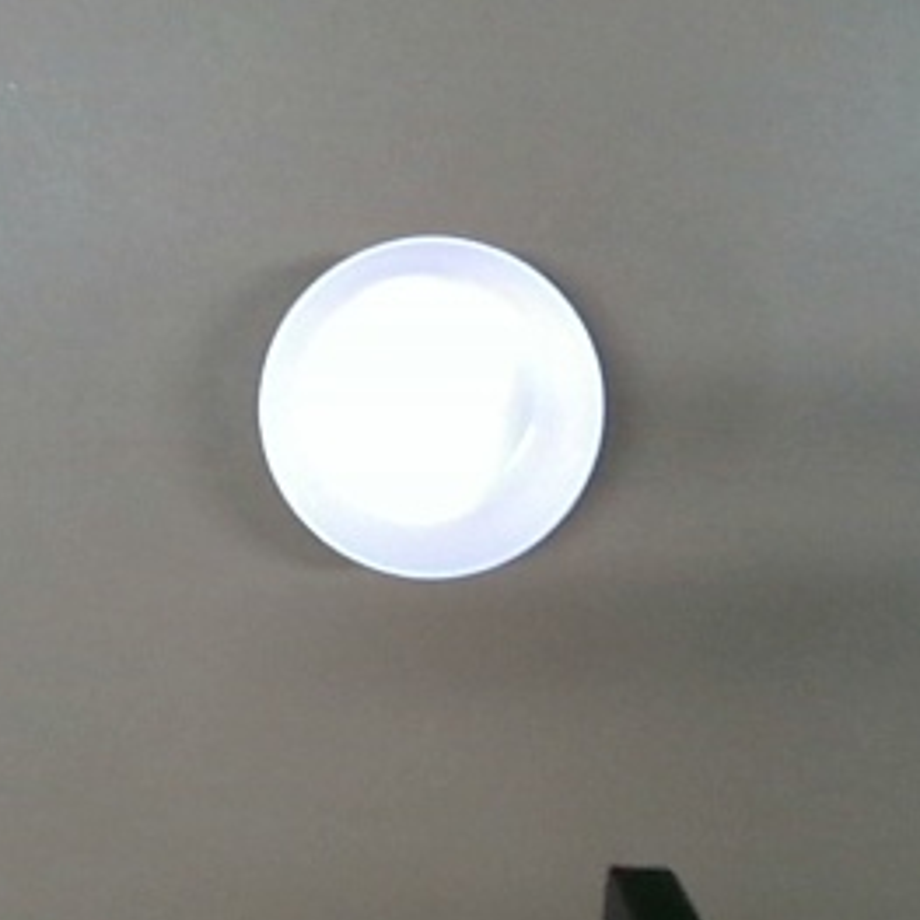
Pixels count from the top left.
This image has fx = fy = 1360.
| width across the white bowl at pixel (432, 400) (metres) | 0.12 |
